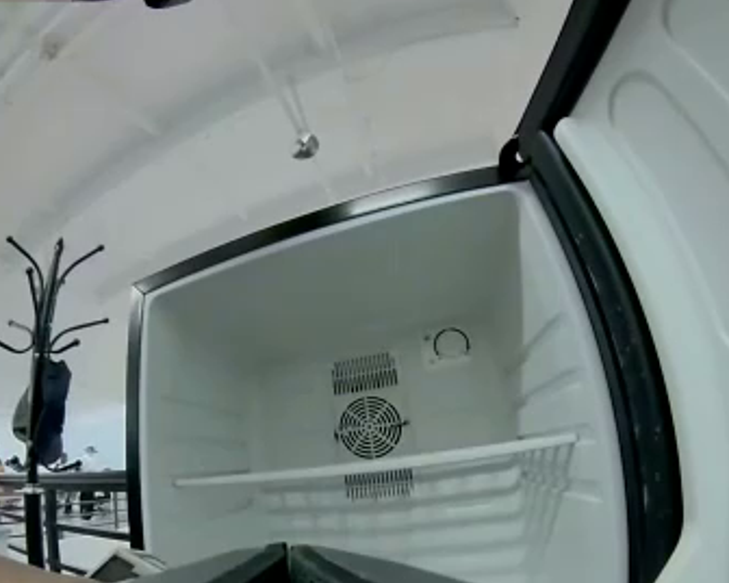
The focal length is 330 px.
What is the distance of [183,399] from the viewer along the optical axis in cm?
32.6

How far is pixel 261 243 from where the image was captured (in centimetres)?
30.8

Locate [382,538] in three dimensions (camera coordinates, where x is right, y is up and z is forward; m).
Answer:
(0.041, -0.321, 0.361)

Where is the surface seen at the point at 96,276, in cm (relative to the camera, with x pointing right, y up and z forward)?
(-356.5, 40.7, 359.5)

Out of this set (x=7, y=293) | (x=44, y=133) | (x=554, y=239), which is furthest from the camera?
(x=7, y=293)

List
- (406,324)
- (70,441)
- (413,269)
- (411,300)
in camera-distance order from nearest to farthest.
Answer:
(413,269), (411,300), (406,324), (70,441)

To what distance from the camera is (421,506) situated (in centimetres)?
37.3

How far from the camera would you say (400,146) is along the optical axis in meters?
3.331

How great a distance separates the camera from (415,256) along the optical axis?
0.340 m

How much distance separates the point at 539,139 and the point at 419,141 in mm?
3403

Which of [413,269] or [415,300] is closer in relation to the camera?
[413,269]

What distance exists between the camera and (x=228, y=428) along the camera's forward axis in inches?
15.75

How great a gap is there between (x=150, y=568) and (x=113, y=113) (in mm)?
3241

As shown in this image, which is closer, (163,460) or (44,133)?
(163,460)

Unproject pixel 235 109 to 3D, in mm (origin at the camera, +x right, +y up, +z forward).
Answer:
(-984, 1574, 2561)

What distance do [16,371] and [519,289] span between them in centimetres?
624.8

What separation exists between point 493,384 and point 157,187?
3535 millimetres

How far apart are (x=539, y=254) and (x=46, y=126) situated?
135.84 inches

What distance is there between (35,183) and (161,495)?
12.311ft

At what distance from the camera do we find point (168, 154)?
8.757ft

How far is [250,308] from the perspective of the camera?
36.8cm

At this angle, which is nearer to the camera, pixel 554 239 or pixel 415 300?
pixel 554 239

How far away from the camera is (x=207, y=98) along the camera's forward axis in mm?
2408
